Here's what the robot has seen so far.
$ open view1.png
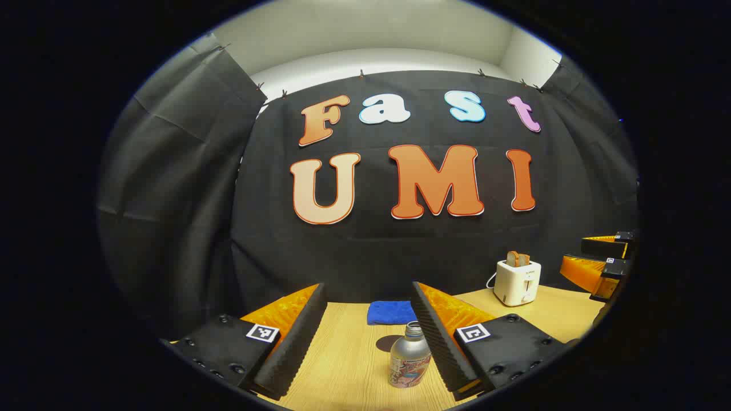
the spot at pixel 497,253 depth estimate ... 572mm
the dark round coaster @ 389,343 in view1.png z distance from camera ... 318mm
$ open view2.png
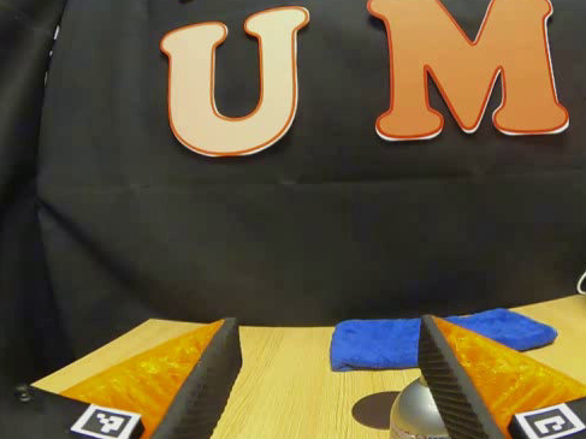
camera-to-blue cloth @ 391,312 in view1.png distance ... 490mm
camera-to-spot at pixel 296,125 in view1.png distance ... 844mm
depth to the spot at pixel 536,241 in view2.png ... 606mm
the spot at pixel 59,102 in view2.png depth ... 731mm
